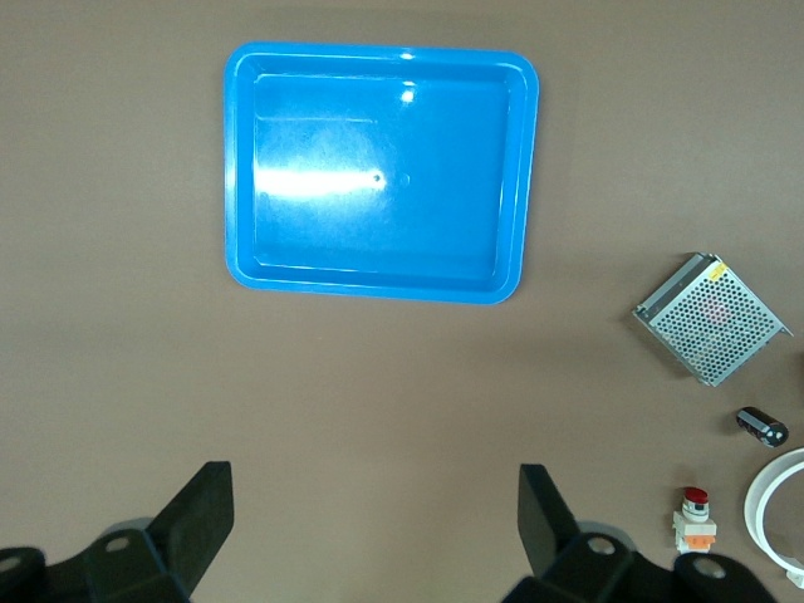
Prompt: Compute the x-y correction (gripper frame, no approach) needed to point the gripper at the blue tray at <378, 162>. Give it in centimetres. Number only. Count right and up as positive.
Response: (-2, 19)

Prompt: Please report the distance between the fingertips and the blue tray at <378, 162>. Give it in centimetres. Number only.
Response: 44

